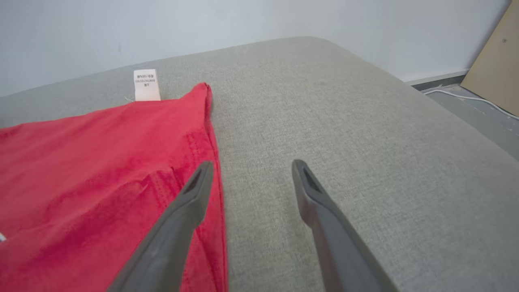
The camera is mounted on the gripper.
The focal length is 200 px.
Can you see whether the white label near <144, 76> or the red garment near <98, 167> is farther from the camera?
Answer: the white label
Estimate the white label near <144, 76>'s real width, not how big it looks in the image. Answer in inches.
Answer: 0.9 in
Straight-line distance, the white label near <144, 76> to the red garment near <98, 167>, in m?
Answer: 0.101 m
